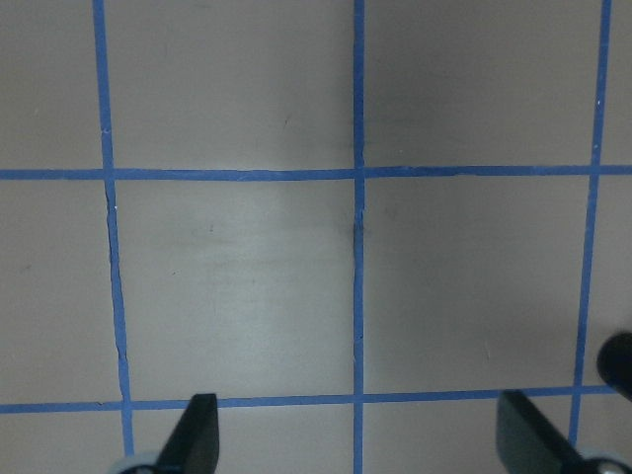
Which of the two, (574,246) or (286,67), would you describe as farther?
(574,246)

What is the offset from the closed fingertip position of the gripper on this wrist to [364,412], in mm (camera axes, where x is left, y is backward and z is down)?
(-36, -328, 130)

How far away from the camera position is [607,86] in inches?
17.80

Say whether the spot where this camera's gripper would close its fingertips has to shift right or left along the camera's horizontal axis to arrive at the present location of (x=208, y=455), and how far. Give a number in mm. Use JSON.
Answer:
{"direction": "left", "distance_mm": 45}

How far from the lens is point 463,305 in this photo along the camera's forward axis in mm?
477

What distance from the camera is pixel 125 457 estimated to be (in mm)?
483

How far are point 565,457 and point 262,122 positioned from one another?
15.18 inches

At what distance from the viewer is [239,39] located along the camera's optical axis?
0.43m

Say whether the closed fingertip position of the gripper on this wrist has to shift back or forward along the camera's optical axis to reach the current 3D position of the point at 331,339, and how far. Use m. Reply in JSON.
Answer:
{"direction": "forward", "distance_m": 0.315}

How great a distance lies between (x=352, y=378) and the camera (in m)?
0.48

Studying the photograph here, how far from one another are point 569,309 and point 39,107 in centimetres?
56.8

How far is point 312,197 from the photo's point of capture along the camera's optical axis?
0.45m

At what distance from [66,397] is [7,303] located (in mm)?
112

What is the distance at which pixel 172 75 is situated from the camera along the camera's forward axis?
1.408 ft

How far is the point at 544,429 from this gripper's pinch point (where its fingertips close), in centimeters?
6.3

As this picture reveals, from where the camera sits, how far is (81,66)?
0.42m

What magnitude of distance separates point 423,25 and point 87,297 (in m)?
0.42

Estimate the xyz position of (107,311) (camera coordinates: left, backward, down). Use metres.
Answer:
(0.214, -0.459, 0.076)

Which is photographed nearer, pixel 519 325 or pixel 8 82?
pixel 8 82

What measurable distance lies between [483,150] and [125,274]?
1.236 ft

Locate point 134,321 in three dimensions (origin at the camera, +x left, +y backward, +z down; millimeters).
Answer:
(188, -462, 86)

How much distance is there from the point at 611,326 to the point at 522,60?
0.971ft

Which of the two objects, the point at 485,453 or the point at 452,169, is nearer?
the point at 452,169

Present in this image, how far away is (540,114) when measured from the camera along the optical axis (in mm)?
453

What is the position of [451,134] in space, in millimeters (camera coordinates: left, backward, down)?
(-130, -451, -100)
